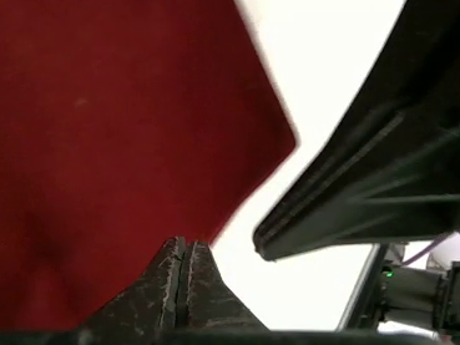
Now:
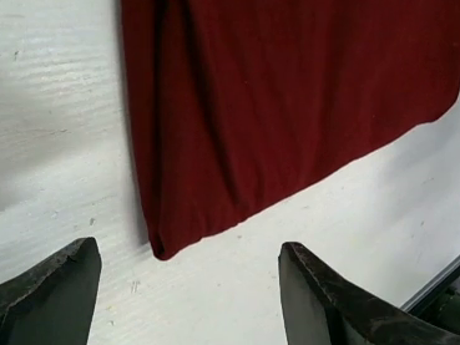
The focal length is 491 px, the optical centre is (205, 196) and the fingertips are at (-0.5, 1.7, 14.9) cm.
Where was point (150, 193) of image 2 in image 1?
out of view
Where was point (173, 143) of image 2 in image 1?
out of view
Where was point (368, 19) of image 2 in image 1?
[75, 144]
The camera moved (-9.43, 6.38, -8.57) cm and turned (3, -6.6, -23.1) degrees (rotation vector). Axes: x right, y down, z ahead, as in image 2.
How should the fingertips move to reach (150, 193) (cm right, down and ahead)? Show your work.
In image 1: out of view, so can't triangulate
Depth by eye ≈ 19.6 cm
Right of the camera = (x − centre x) × depth / focal length = (150 − 205) × 19.6 / 491 = -2.2 cm
Down from the camera = (y − centre y) × depth / focal length = (193 − 196) × 19.6 / 491 = -0.1 cm
Offset = (right, down, depth) − fingertips = (-2.2, -0.1, 19.6) − (-0.5, 1.7, 14.9) = (-1.7, -1.8, 4.7) cm
Would the fingertips close on that exact spot? no
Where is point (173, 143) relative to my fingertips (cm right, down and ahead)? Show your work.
In image 1: out of view, so can't triangulate
Depth by eye ≈ 18.3 cm
Right of the camera = (x − centre x) × depth / focal length = (173 − 205) × 18.3 / 491 = -1.2 cm
Down from the camera = (y − centre y) × depth / focal length = (143 − 196) × 18.3 / 491 = -2.0 cm
Offset = (right, down, depth) − fingertips = (-1.2, -2.0, 18.3) − (-0.5, 1.7, 14.9) = (-0.7, -3.7, 3.4) cm
Would the fingertips close on that exact spot? no
